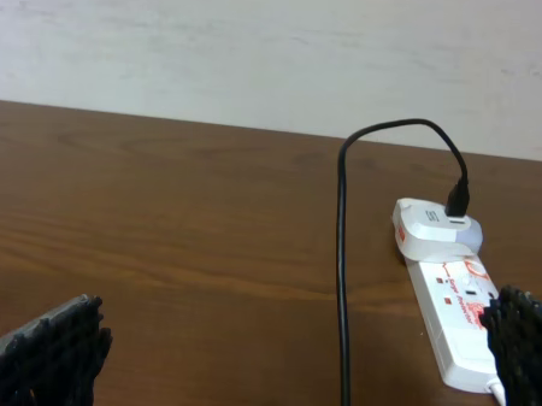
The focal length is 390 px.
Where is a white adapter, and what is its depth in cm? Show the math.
Position in the image: (437, 239)
Opposite edges: (420, 307), (495, 288)
Apparent size = sqrt((495 - 420)^2 + (307 - 288)^2) = 77 px
True size: about 6.7 cm
Distance = focal length * true size / apparent size = 390 * 6.7 / 77 = 33.9 cm
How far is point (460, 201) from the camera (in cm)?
34.2
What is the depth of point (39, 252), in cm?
35.0
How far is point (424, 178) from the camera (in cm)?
52.8
